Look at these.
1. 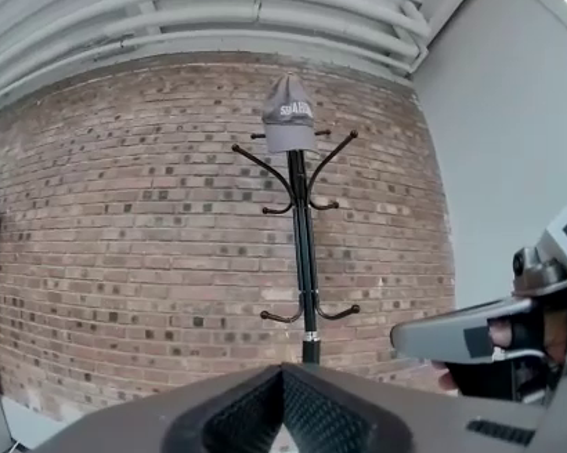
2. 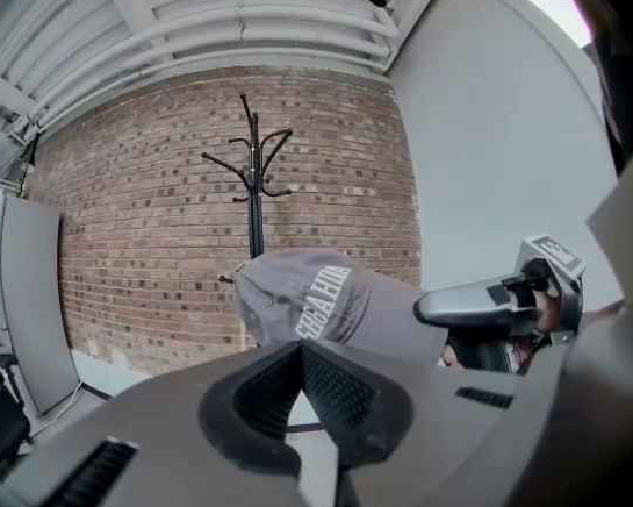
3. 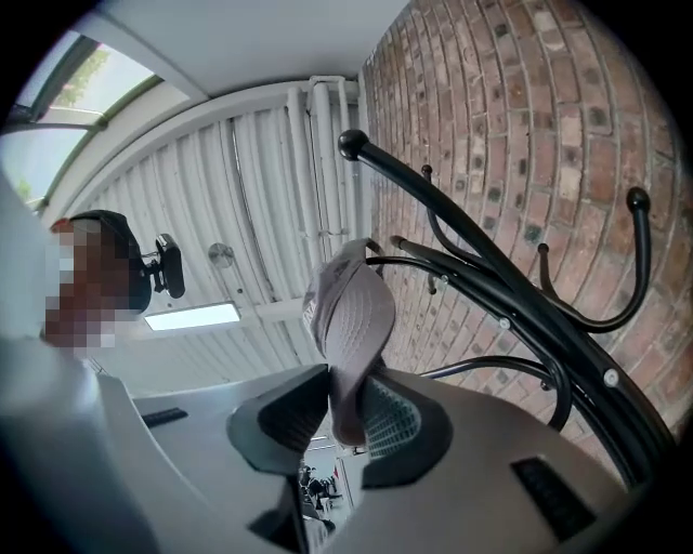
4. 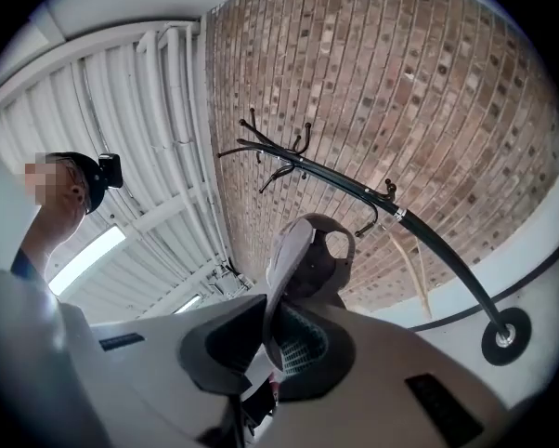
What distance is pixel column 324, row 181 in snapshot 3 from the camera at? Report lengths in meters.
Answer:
0.973 m.
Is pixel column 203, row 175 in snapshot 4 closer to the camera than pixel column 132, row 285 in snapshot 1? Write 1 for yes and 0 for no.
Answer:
0
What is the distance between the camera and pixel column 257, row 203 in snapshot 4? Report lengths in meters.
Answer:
1.352 m.
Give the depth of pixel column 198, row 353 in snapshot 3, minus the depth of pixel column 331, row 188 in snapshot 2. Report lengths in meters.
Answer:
1.000 m.
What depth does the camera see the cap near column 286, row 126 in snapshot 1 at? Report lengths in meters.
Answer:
0.504 m.
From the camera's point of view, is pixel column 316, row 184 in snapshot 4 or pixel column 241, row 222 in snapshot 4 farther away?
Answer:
Pixel column 241, row 222 in snapshot 4.
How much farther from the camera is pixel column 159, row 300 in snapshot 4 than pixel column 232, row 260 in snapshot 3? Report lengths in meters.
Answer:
1.285 m.
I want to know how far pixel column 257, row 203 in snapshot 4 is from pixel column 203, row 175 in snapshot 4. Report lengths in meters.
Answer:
0.791 m.
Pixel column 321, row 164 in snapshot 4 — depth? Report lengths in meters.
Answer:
0.746 m.
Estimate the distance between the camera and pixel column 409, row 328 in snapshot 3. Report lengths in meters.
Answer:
0.888 m.
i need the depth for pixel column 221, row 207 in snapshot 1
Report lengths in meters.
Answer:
0.897 m.
